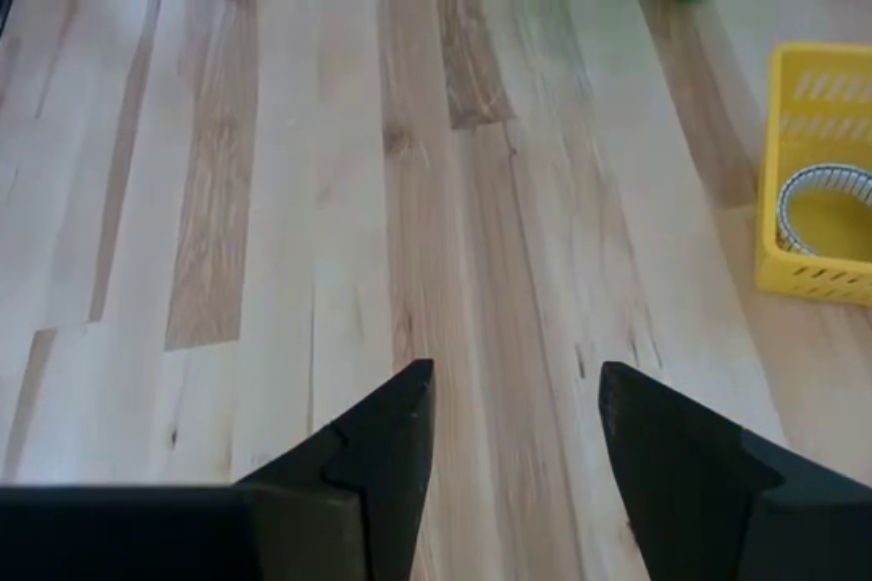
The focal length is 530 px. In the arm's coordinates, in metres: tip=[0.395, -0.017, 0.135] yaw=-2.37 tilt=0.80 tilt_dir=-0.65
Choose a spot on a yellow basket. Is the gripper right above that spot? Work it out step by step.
Yellow basket: at (840, 83)
Spot straight below the gripper: (540, 465)
Error right in the picture ~ 0.150 m
Error up in the picture ~ 0.165 m
Picture right, in the arm's axes = (cos(yaw), sin(yaw)) = (cos(-2.37), sin(-2.37)) = (-0.717, -0.697)
Picture up, in the arm's axes = (-sin(yaw), cos(yaw)) = (0.697, -0.717)
Move = error right * picture right + error up * picture up = 0.150 * (-0.717, -0.697) + 0.165 * (0.697, -0.717) = (0.007, -0.223) m
New position = tip + move = (0.395, -0.017) + (0.007, -0.223) = (0.402, -0.240) m
Length of the move = sqrt(0.007**2 + (-0.223)**2) = 0.223 m
Lined up (within 0.02 m)? 0.223 >= 0.02, so no
